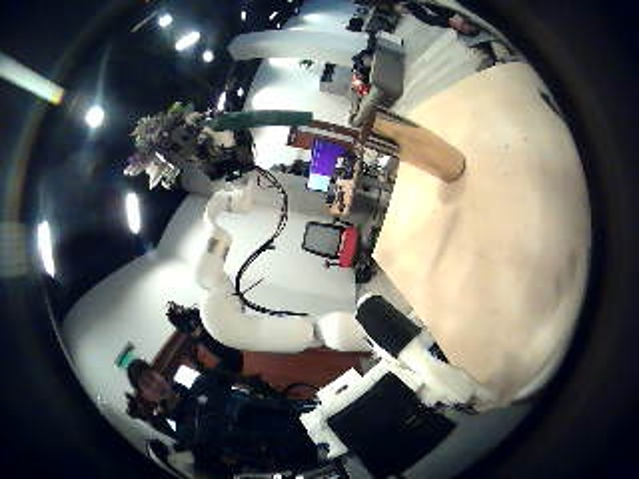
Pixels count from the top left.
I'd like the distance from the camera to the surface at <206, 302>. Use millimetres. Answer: Approx. 316 mm
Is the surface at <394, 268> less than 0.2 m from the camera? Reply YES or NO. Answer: NO
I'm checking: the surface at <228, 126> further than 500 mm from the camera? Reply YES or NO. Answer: NO
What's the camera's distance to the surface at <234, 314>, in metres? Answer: Approx. 0.323 m
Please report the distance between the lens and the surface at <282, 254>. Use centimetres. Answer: Approx. 226.7 cm
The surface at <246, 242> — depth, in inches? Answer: Approx. 84.4 in
